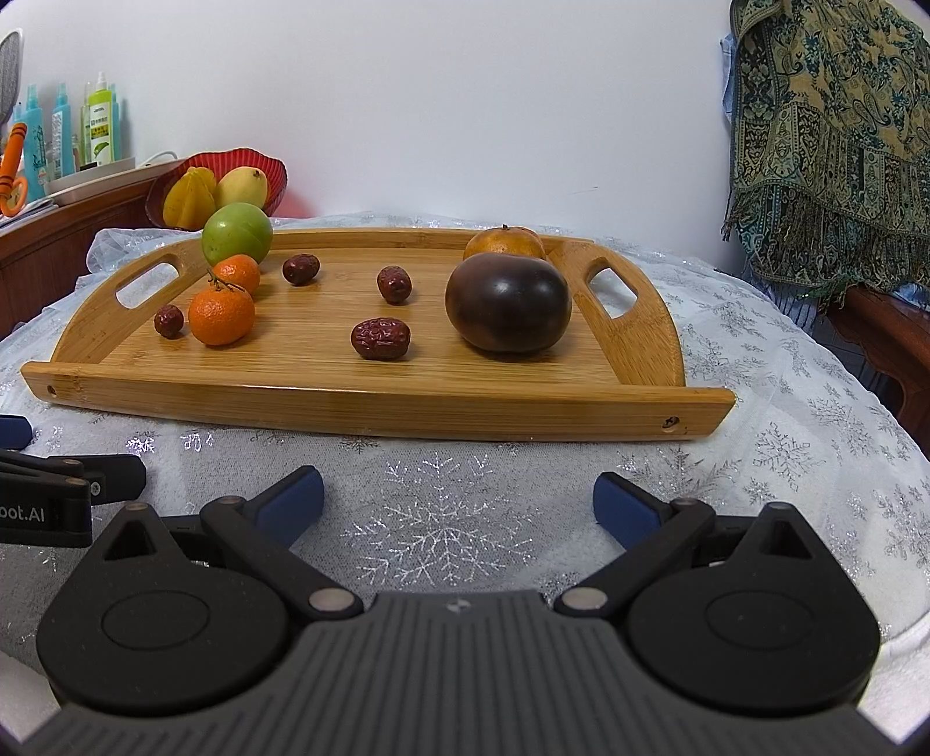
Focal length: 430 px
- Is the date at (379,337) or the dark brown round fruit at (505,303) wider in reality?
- the dark brown round fruit
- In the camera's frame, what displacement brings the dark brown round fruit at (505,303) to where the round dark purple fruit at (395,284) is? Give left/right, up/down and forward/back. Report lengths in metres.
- left: 0.061 meters, up: 0.022 meters, forward: 0.065 meters
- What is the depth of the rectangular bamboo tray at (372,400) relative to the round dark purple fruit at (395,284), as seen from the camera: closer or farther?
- closer
